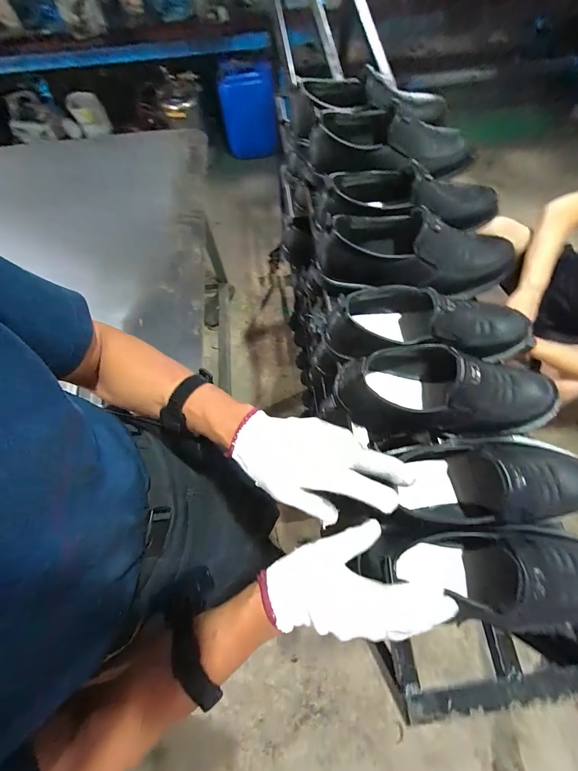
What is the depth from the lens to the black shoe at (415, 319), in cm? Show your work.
Edge pixels: (326, 325), (531, 325)
Physical span parallel to the image plane ~ 27.5 cm
Span in the image = 531 - 326 = 205 px
Focal length ~ 320 px
Distance from the camera = focal length * physical span / span in the image = 320 * 27.5 / 205 = 42.9 cm
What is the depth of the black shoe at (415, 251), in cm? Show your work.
Edge pixels: (314, 240), (516, 261)
Physical span parallel to the image plane ~ 29.6 cm
Span in the image = sqrt((516 - 314)**2 + (261 - 240)**2) = 203 px
Distance from the camera = focal length * physical span / span in the image = 320 * 29.6 / 203 = 46.7 cm
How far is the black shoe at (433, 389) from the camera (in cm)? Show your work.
Edge pixels: (333, 389), (557, 389)
Physical span parallel to the image plane ~ 28.0 cm
Span in the image = 557 - 333 = 224 px
Distance from the camera = focal length * physical span / span in the image = 320 * 28.0 / 224 = 40.0 cm
